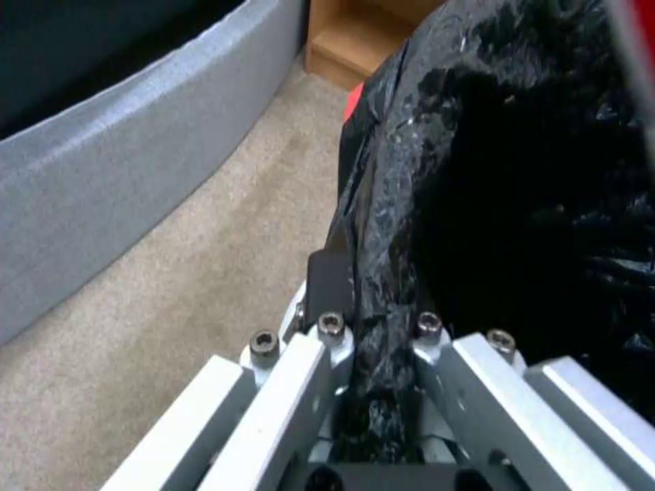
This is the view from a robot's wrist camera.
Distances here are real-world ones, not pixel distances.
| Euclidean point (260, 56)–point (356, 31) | 13.2 in |
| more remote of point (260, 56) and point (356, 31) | point (356, 31) |
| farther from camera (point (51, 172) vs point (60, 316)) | point (60, 316) |
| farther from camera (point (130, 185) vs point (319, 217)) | point (319, 217) |
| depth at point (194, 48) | 20.9 in |
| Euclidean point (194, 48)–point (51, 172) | 9.9 in |
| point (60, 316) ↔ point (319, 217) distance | 16.4 in |
